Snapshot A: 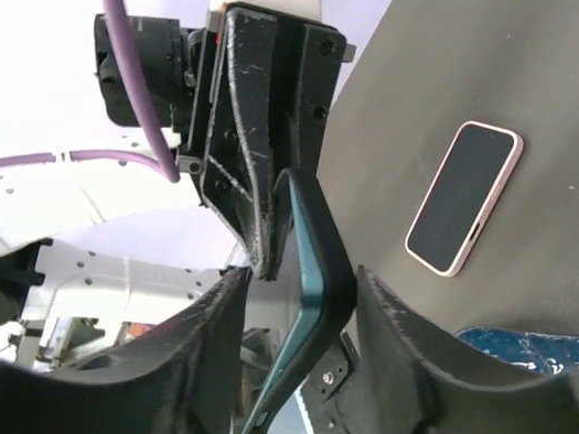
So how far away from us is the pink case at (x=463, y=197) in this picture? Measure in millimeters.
414mm
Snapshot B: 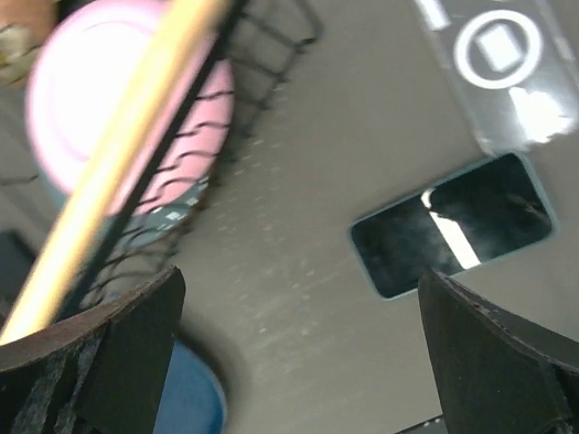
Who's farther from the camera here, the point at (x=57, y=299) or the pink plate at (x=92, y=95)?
the pink plate at (x=92, y=95)
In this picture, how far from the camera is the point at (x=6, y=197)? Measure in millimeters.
515mm
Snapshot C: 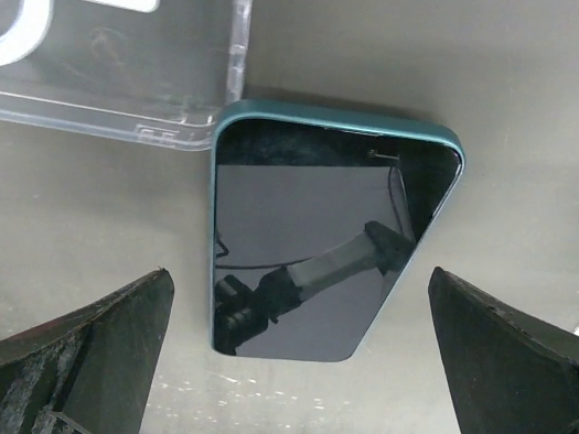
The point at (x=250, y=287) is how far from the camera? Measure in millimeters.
177mm
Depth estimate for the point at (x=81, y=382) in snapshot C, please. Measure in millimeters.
90mm
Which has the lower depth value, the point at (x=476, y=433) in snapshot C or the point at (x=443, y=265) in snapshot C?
the point at (x=476, y=433) in snapshot C
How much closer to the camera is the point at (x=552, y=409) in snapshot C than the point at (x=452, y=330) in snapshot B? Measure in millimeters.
41mm
